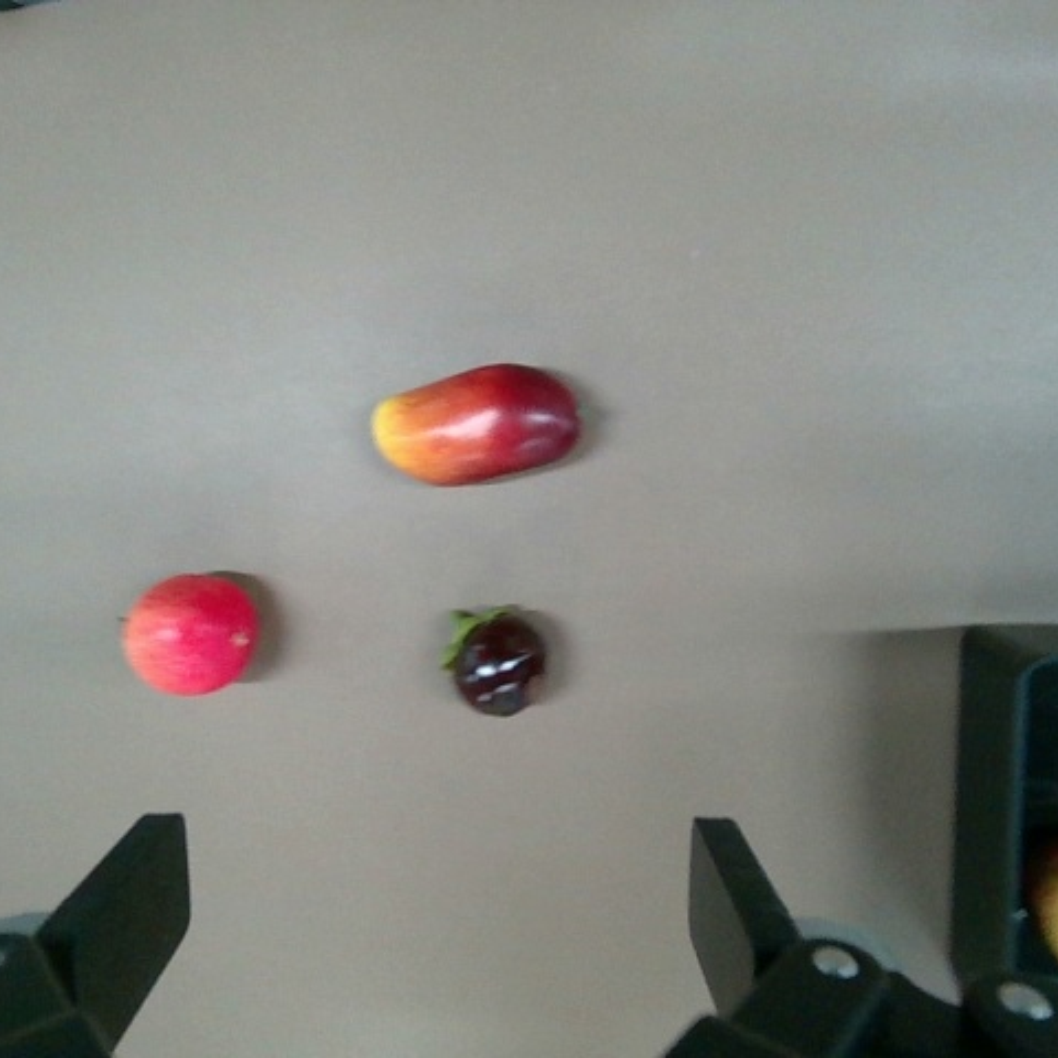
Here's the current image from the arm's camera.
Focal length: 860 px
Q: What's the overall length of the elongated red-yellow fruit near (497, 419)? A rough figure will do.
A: About 12 cm.
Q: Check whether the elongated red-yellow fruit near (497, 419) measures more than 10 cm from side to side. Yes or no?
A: No.
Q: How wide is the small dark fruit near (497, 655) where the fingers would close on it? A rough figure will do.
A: About 6 cm.
